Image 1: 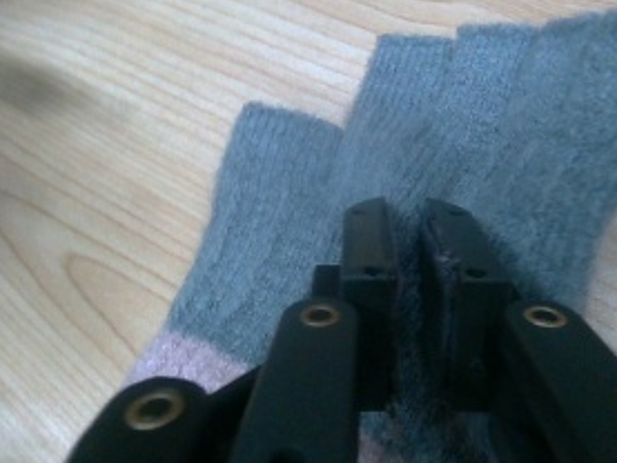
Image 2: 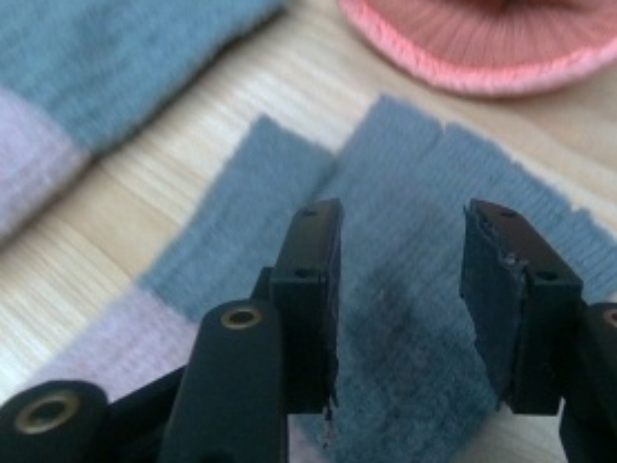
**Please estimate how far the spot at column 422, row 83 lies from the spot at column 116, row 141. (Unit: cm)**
approx. 10.7 cm

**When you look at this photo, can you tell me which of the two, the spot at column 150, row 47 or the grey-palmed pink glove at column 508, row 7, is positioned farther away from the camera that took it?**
the spot at column 150, row 47

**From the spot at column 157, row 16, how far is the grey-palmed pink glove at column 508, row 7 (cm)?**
approx. 12.5 cm

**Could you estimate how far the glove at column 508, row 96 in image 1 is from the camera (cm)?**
approx. 9.5 cm

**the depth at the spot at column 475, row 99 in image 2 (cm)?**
approx. 16.7 cm

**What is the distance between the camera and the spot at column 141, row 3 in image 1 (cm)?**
approx. 18.4 cm

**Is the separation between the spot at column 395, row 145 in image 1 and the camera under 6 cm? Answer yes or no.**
no

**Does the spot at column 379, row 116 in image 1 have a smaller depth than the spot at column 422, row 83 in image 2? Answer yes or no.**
yes

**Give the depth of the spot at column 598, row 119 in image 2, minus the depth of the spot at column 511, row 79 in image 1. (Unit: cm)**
6.4 cm

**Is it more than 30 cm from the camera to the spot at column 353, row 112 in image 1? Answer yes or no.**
no

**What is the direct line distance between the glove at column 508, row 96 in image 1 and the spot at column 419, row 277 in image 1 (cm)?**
approx. 4.2 cm

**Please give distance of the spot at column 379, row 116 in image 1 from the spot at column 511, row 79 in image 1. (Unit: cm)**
approx. 2.9 cm

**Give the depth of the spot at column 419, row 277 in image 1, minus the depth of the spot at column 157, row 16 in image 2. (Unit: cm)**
-9.4 cm

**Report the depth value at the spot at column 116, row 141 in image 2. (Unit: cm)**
approx. 16.5 cm

